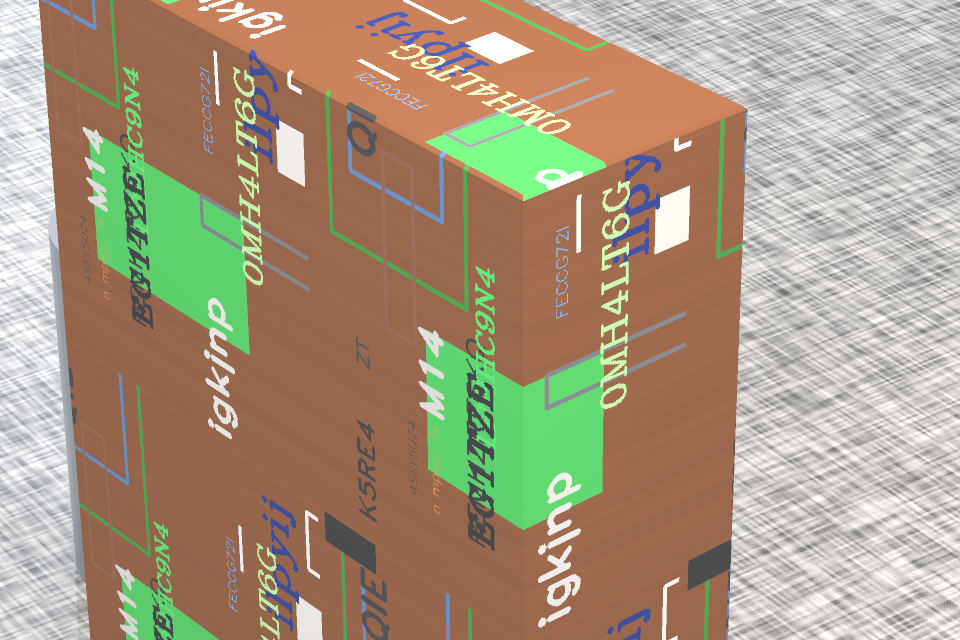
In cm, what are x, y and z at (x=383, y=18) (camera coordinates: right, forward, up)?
(-2.0, 68.6, 6.2)

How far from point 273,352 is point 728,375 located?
0.10 metres

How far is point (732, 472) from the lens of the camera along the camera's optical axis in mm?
692

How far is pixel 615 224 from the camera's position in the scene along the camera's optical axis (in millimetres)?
638

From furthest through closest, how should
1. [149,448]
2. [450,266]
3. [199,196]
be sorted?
1. [149,448]
2. [199,196]
3. [450,266]

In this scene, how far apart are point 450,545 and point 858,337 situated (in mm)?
361

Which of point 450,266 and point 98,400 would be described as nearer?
point 450,266

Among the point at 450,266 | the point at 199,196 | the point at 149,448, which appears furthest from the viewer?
the point at 149,448

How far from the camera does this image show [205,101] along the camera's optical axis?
693mm

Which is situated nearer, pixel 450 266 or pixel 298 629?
pixel 450 266

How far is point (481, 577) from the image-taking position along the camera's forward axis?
0.67 m

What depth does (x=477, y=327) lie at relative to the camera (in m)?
0.64

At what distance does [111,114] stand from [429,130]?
11.0 centimetres

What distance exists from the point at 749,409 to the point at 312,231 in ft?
1.06

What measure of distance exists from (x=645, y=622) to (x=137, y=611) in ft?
0.51

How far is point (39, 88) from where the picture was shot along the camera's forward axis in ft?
3.83

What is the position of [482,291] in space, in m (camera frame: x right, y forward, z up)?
(0.000, 0.638, 0.005)

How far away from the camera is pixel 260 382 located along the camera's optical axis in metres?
0.71

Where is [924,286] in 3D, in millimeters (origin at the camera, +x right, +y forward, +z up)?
(139, 1042, 11)

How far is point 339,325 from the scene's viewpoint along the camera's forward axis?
68.2 cm

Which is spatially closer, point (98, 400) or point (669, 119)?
point (669, 119)

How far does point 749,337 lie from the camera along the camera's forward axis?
101.5 cm

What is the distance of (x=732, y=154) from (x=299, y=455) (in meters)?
0.12
